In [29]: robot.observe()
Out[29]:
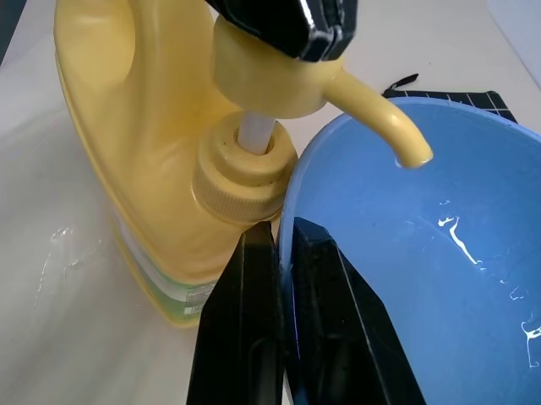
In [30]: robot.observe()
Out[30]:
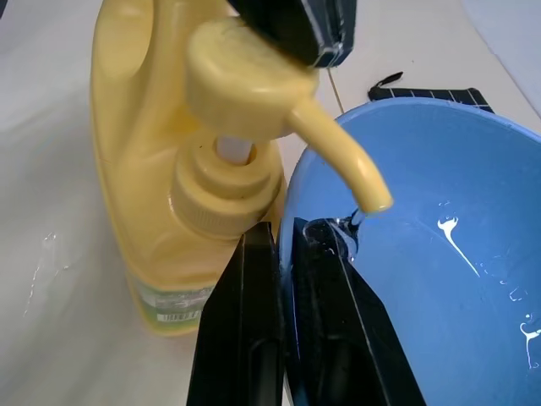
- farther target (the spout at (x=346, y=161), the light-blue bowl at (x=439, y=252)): The light-blue bowl.
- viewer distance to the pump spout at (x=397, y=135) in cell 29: 7 cm.
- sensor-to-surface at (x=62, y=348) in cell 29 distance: 21 cm.
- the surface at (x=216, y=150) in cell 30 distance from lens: 9 cm.
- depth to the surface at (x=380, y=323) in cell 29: 6 cm.
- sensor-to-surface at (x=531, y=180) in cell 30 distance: 13 cm.
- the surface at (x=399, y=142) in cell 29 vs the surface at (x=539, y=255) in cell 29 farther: The surface at (x=539, y=255) in cell 29.
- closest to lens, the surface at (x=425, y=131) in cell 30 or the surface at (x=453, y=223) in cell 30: The surface at (x=425, y=131) in cell 30.
